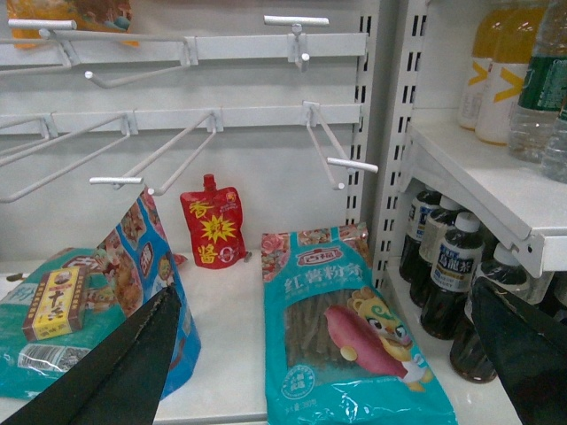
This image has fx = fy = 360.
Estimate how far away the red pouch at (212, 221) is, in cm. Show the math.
Actual size ≈ 9.4 cm
Edges: (188, 227), (242, 214)
Size in the image = √((242 - 188)² + (227 - 214)²) = 56 px
Depth = focal length · actual size / size in the image = 360 · 9.4 / 56 = 60.4 cm
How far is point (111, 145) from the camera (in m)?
0.554
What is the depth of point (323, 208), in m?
0.678
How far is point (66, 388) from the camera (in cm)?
6.4
